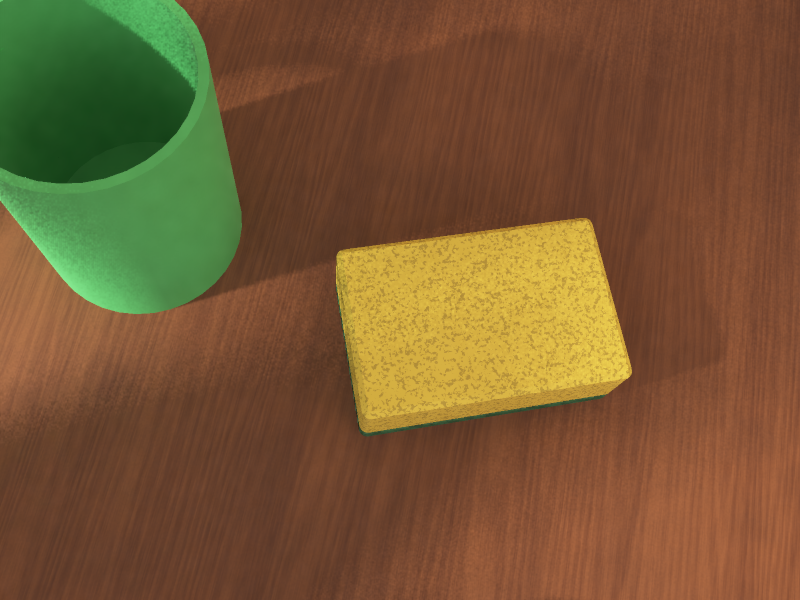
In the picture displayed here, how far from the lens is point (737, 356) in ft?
1.079

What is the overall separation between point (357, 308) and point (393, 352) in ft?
0.063

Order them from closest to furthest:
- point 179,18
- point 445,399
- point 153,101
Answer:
point 179,18, point 445,399, point 153,101

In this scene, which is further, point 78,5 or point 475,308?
point 475,308

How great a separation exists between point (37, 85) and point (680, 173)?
0.797 feet

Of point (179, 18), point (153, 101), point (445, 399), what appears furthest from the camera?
point (153, 101)

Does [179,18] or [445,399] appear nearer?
[179,18]

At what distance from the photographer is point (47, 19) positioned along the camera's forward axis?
260mm

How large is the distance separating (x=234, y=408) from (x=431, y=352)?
0.075 metres

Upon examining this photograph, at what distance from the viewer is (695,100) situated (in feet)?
1.202

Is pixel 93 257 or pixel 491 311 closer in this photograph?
pixel 93 257

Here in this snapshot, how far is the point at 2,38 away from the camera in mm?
253

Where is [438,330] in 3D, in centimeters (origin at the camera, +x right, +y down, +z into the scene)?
(1.3, 1.0, 28.9)

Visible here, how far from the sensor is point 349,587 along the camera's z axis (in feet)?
0.952

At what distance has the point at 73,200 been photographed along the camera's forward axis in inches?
9.03

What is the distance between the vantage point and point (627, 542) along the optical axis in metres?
0.302

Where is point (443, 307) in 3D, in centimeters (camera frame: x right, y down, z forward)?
(1.5, 0.3, 29.2)

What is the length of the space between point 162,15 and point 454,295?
0.414 ft

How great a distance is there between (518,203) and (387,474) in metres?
0.118

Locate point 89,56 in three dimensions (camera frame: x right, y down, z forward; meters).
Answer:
(-0.101, -0.079, 0.282)

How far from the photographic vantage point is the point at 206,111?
241 mm

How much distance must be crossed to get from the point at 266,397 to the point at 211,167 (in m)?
0.089

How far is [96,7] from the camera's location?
261 mm
